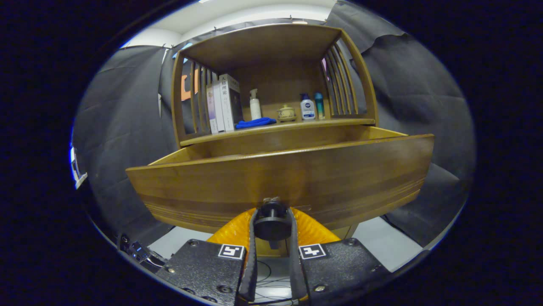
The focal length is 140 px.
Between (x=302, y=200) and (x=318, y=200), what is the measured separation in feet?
0.06

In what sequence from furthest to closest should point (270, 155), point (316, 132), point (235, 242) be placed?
point (316, 132), point (270, 155), point (235, 242)

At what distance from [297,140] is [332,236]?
292 mm

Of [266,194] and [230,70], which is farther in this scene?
[230,70]

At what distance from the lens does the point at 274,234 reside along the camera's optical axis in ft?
0.33

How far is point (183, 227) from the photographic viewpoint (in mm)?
164

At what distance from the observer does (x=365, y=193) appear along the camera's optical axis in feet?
0.45

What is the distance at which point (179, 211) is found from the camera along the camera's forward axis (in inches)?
6.02

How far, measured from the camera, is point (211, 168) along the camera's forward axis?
5.16 inches

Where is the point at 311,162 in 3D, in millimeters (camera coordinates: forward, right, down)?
(128, 34, 9)

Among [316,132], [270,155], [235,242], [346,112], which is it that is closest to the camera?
[235,242]

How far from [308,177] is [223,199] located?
100 millimetres

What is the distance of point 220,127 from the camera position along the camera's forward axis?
519 millimetres

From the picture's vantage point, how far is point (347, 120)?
0.30 m

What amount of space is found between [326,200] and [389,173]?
97 mm

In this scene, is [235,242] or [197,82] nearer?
[235,242]

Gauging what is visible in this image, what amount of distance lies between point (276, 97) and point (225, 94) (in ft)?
0.85

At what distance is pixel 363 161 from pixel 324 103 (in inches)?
23.02

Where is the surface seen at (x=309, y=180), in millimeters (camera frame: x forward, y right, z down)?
(133, 34, 30)

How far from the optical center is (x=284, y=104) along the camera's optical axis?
628 mm

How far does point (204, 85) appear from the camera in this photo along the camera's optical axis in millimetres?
462

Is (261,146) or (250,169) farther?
(261,146)

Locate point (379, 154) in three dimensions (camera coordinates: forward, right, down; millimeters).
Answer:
(124, 120, 0)
